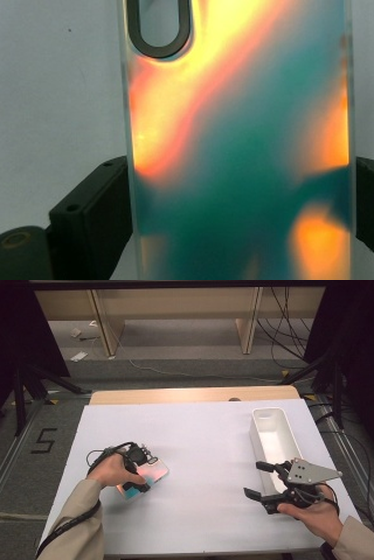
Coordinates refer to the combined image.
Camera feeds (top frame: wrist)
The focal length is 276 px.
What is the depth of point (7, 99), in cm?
10.3
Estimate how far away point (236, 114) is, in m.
0.082
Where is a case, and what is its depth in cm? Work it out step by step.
Location: (234, 127)
Edge pixels: (128, 151), (353, 151)
Span in pixels = 353 - 128 = 225 px
Actual span ~ 6.8 cm
Distance = focal length * actual span / span in pixels = 276 * 6.8 / 225 = 8.3 cm
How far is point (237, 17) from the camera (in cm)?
8.0
